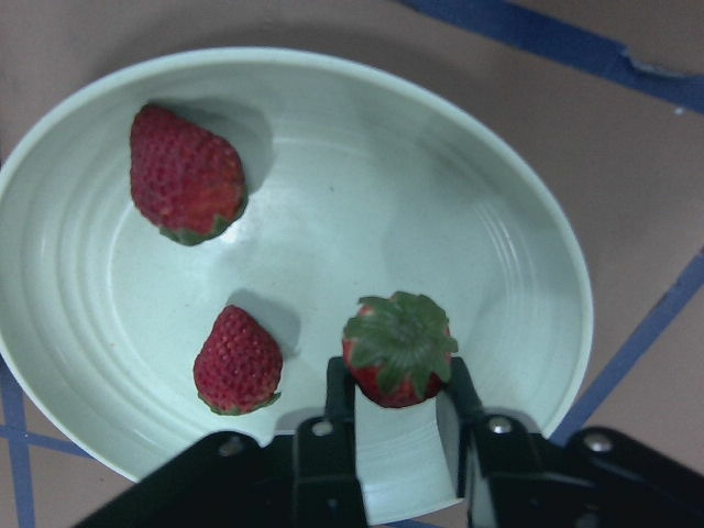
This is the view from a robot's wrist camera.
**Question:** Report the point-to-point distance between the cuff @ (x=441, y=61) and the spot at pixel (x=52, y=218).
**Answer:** No cuff in view, so I can't say.

**Question:** Work out how far the strawberry @ (x=398, y=361) is from the camera's viewpoint.
**Answer:** Its depth is about 12.9 centimeters.

